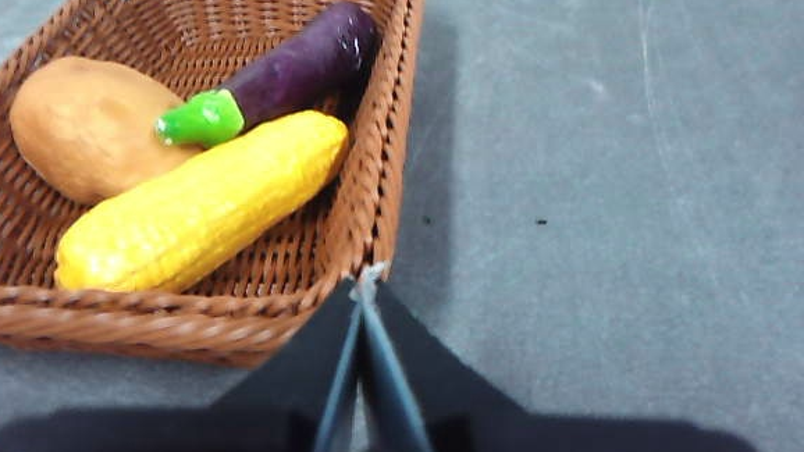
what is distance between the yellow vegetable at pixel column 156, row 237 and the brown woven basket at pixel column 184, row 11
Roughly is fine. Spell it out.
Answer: twenty-two centimetres
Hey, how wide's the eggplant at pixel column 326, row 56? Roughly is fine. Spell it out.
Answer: three centimetres
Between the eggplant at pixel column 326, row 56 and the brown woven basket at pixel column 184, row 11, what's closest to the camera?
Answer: the eggplant
